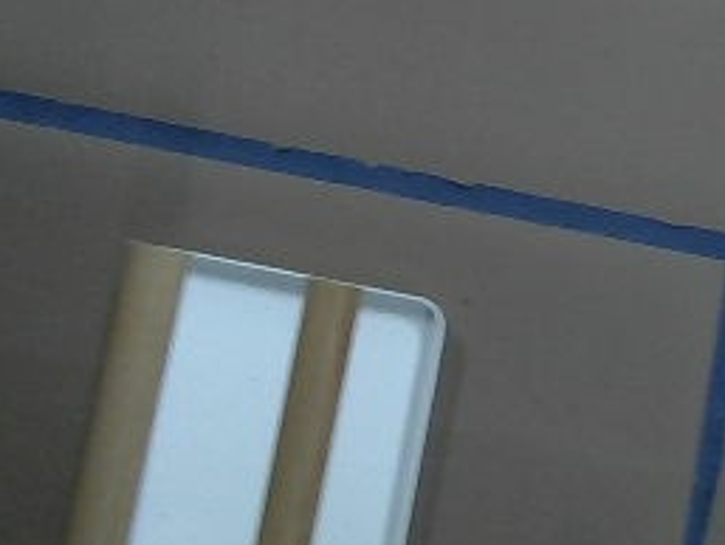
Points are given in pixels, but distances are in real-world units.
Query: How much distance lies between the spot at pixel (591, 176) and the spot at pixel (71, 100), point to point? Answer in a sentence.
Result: The Euclidean distance from the spot at pixel (591, 176) to the spot at pixel (71, 100) measures 7.2 inches.
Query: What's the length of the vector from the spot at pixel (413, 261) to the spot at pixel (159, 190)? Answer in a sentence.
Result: A straight line from the spot at pixel (413, 261) to the spot at pixel (159, 190) would be 3.6 inches long.
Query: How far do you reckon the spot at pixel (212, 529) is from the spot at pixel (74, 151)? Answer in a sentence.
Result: The straight-line distance between the spot at pixel (212, 529) and the spot at pixel (74, 151) is 5.5 inches.
